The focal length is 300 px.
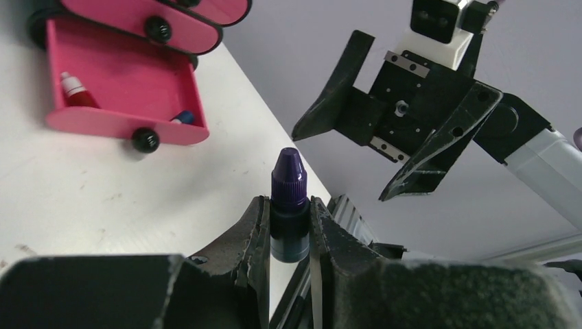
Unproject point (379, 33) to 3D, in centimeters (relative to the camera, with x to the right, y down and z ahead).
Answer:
(16.8, -27.0, 59.4)

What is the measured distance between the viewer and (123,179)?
32.1 centimetres

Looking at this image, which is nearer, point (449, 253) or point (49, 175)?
point (49, 175)

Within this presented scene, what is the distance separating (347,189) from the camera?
2.451 ft

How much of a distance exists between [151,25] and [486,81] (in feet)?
1.827

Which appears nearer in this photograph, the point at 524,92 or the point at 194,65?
the point at 194,65

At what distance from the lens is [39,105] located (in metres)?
0.289

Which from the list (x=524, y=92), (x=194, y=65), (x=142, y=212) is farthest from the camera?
(x=524, y=92)

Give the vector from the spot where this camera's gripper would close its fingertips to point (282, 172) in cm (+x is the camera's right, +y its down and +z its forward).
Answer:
(-0.4, -1.6, -2.1)

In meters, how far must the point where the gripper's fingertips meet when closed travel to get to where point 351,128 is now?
0.190

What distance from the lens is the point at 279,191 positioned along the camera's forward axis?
0.130 meters

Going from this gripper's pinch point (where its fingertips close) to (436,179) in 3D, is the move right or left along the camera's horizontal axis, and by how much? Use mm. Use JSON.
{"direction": "right", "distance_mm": 132}

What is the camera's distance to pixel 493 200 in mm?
646

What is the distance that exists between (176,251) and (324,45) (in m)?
0.507

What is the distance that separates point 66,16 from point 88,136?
0.120m

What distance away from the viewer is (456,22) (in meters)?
0.239

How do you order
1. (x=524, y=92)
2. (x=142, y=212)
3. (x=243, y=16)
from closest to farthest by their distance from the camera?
(x=142, y=212), (x=243, y=16), (x=524, y=92)

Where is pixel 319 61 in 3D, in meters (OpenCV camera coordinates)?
(0.053, -0.232, 0.650)

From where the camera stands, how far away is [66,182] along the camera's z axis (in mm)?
276

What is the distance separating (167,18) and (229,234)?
0.338 m

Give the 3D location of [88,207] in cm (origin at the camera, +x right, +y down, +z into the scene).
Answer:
(-19.7, 3.8, 28.1)

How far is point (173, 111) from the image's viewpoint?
413 millimetres

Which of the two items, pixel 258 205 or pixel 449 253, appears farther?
pixel 449 253

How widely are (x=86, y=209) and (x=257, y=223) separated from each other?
0.836 ft

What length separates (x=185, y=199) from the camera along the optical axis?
373 mm

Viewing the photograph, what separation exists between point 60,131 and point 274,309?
0.325m

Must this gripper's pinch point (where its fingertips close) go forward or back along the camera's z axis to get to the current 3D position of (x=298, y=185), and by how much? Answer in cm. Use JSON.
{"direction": "back", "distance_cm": 1.9}
